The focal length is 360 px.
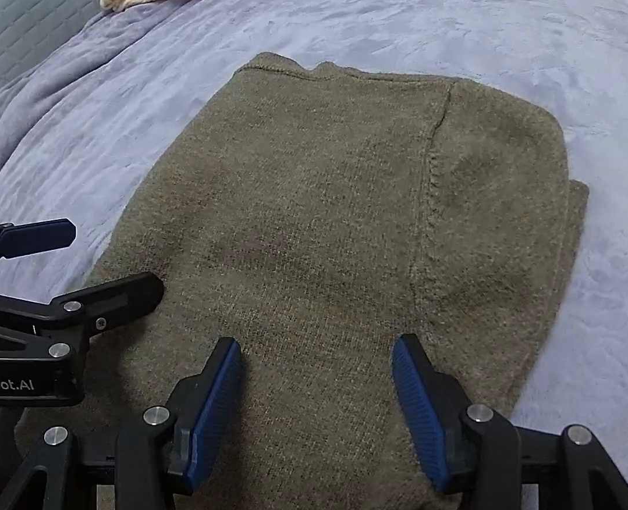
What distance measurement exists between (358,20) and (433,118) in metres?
0.25

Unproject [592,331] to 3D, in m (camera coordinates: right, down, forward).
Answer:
(0.108, 0.030, 0.105)

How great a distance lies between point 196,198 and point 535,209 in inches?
5.86

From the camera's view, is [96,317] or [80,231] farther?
[80,231]

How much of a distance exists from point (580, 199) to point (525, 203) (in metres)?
0.04

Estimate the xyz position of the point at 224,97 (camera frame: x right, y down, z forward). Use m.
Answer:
(-0.058, -0.101, 0.209)

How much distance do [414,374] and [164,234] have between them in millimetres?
126

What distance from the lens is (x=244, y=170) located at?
6.62 inches

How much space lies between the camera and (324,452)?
0.10 m

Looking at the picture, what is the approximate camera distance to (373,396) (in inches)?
4.06

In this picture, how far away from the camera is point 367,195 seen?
0.14 m

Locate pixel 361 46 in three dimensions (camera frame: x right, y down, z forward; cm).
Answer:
(4.2, -18.7, 27.9)

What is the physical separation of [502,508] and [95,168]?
0.39 meters

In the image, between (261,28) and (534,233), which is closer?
(534,233)

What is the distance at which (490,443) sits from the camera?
61 millimetres

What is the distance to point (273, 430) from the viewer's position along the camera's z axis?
10.4 centimetres

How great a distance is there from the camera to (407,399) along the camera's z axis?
0.296 ft

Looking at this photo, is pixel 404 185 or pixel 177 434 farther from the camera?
pixel 404 185

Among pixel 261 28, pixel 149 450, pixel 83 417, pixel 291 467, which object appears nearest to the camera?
pixel 149 450

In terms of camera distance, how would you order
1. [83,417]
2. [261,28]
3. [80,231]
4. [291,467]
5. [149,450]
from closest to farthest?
[149,450]
[291,467]
[83,417]
[80,231]
[261,28]

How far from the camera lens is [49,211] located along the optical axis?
294 mm

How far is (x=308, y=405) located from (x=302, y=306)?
0.114 feet

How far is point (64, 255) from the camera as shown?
0.786ft
